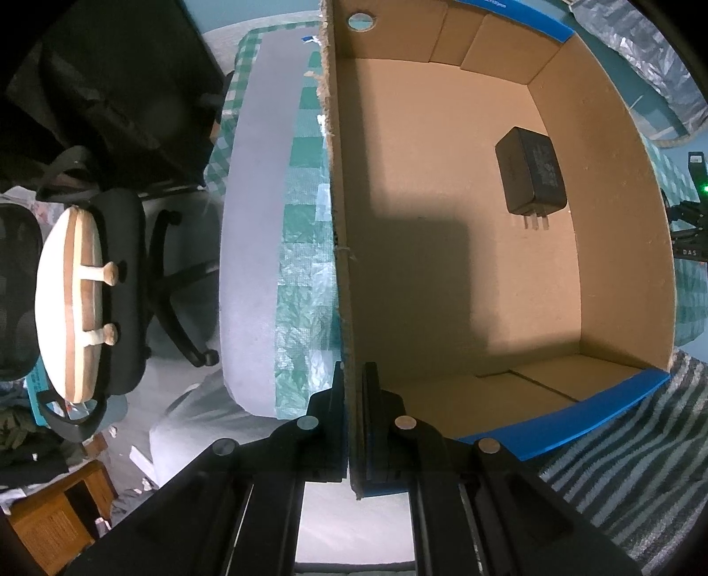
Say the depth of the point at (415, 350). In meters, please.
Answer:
0.186
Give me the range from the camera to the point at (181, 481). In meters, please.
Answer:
0.050
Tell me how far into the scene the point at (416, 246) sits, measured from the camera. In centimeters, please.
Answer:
18.4
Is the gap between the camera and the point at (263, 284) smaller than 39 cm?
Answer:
Yep
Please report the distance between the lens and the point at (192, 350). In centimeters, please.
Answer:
79.3
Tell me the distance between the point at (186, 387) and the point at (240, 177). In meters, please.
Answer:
0.998
